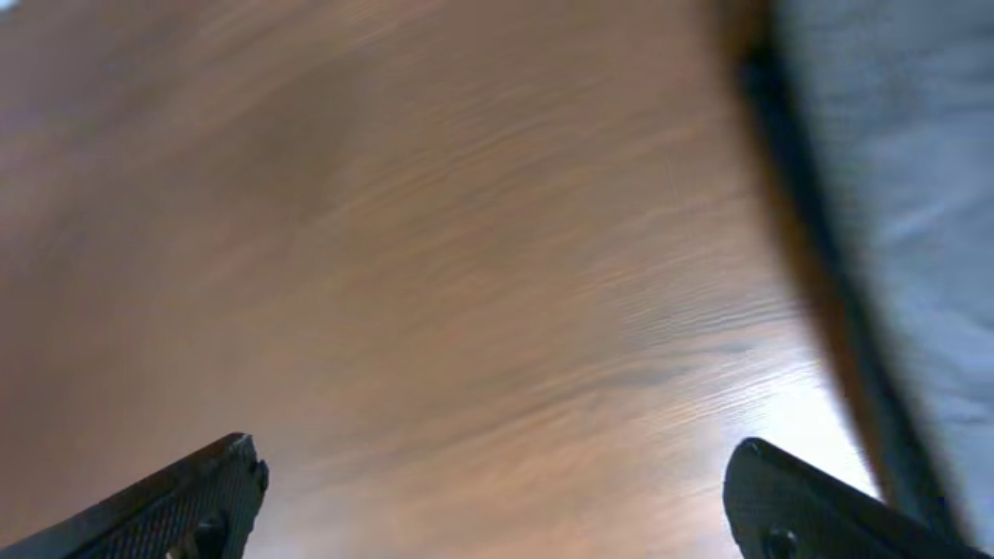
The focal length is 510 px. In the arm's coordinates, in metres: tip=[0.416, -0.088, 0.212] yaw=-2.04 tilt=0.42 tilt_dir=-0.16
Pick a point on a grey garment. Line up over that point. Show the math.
Grey garment: at (917, 171)
Where the gripper would land: (541, 323)
Gap right in the image ≈ 0.198 m
Gap up in the image ≈ 0.088 m
Image right, in the arm's axes = (cos(yaw), sin(yaw)) = (cos(-2.04), sin(-2.04)) = (-0.452, -0.892)
Image up, in the arm's axes = (-sin(yaw), cos(yaw)) = (0.892, -0.452)
Move = gap right × image right + gap up × image up = 0.198 × (-0.452, -0.892) + 0.088 × (0.892, -0.452) = (-0.011, -0.216) m
Target = tip + move = (0.416, -0.088) + (-0.011, -0.216) = (0.405, -0.304) m
Distance to move = √((-0.011)² + (-0.216)²) = 0.216 m
Already lined up (within 0.02 m)? 0.216 ≥ 0.02, so no
